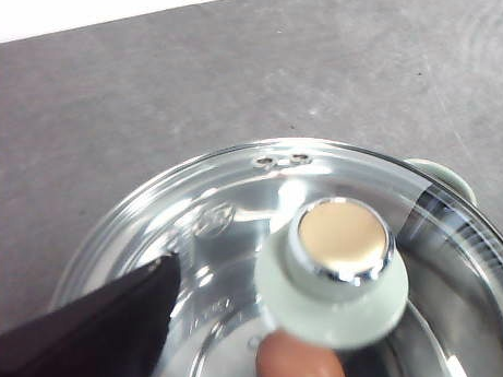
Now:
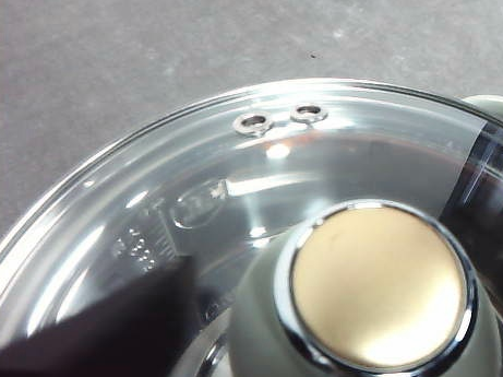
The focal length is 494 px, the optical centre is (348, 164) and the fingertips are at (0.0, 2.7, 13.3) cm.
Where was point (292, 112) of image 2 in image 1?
[290, 157]
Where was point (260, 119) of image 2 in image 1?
[268, 160]
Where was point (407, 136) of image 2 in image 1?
[364, 181]
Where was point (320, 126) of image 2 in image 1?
[307, 169]
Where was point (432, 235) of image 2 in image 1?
[373, 218]
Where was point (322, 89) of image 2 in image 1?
[309, 145]
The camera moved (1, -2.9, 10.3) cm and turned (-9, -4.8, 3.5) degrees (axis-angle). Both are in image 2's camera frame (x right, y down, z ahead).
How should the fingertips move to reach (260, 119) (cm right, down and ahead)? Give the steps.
Match in image 1: (268, 160)
Lens distortion: small
With the camera's turn undone = (268, 160) rotated by (9, 4.8, -3.5) degrees = (307, 86)
Disparity in x = 307 - 260 = 47 px
Pixels from centre = 307 - 348 = -41 px
Depth = (focal length × move right - pixels from centre × move ahead) / disparity = (494 × 1 - (-41) × 10.3) / 47 = (494 - (-422.3)) / 47 = 916.3 / 47 = 19.5 cm
Right of the camera = (x - centre x) × depth / focal length = (260 - 348) × 19.5 / 494 = -3.5 cm
Down from the camera = (y - centre y) × depth / focal length = (119 - 164) × 19.5 / 494 = -1.8 cm
From the fingertips = (right, down, depth) - fingertips = (-3.5, -1.8, 19.5) - (0.0, 2.7, 13.3) = (-3.5, -4.5, 6.2) cm
Between the fingers? no
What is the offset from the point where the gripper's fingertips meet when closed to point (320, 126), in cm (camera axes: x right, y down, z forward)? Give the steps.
Match in image 1: (307, 169)
Lens distortion: small
With the camera's turn undone = (307, 169) rotated by (9, 4.8, -3.5) degrees = (346, 92)
Disparity in y = 92 - 126 = -34 px
Pixels from centre = 92 - 164 = -72 px
Depth = (focal length × move down - pixels from centre × move ahead) / disparity = (494 × (-2.9) - (-72) × 10.3) / (-34) = (-1432.6 - (-741.6)) / (-34) = -691 / (-34) = 20.3 cm
Right of the camera = (x - centre x) × depth / focal length = (320 - 348) × 20.3 / 494 = -1.2 cm
Down from the camera = (y - centre y) × depth / focal length = (126 - 164) × 20.3 / 494 = -1.6 cm
From the fingertips = (right, down, depth) - fingertips = (-1.2, -1.6, 20.3) - (0.0, 2.7, 13.3) = (-1.2, -4.3, 7.0) cm
Between the fingers? no
